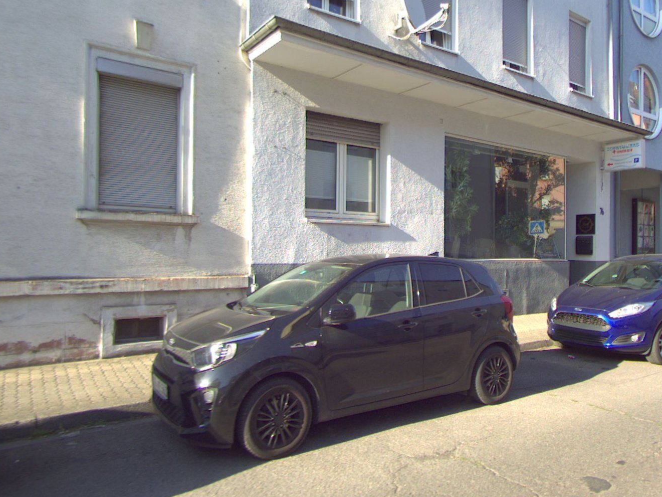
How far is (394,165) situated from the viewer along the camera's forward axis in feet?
28.2

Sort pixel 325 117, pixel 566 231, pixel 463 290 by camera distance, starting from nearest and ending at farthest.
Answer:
pixel 463 290
pixel 325 117
pixel 566 231

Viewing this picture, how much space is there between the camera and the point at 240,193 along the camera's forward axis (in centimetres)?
723

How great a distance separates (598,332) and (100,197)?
6850 mm

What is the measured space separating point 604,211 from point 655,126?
3.73m

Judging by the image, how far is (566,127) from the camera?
36.4 feet

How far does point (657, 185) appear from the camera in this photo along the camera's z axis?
14505 millimetres

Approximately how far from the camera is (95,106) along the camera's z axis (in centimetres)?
637

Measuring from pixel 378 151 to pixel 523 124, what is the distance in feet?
12.8

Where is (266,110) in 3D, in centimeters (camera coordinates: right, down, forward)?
(-95, -198, 737)

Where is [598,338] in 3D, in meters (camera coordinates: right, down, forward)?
(3.74, 1.21, 6.73)

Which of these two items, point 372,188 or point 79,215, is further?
point 372,188

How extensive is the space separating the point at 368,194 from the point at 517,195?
627 centimetres

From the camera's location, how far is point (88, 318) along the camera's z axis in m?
6.20

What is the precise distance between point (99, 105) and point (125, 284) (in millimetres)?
2204

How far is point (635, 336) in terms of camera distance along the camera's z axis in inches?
254

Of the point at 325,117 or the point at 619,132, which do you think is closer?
the point at 325,117

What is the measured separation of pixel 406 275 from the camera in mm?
4638

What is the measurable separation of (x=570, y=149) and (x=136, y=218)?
972cm

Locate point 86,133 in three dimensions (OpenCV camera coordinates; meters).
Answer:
(-2.99, -1.36, 6.21)

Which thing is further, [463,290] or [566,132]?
[566,132]

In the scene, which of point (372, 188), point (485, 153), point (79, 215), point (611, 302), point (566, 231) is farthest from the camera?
point (566, 231)

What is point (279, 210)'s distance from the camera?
750 centimetres
